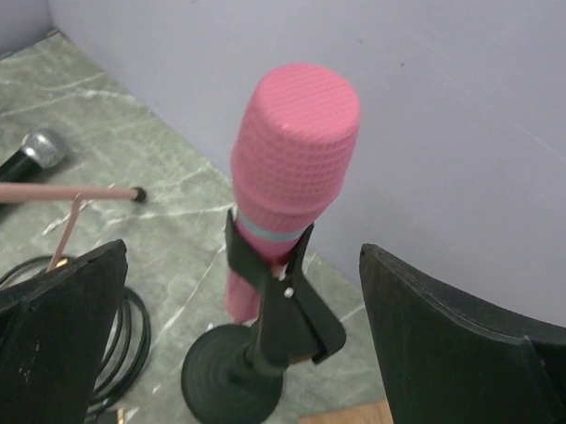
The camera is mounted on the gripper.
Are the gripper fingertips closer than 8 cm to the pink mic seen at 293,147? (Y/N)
Y

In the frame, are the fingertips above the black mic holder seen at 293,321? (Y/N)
Y

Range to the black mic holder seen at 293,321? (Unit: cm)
18.1

